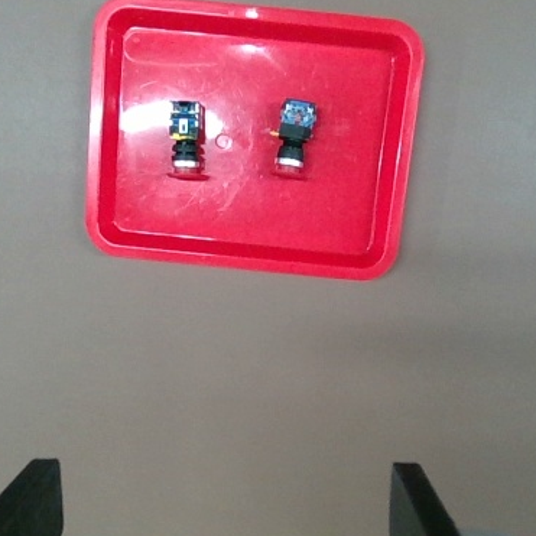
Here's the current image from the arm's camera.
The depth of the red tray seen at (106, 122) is 584 millimeters.
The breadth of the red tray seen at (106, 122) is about 332 millimeters.
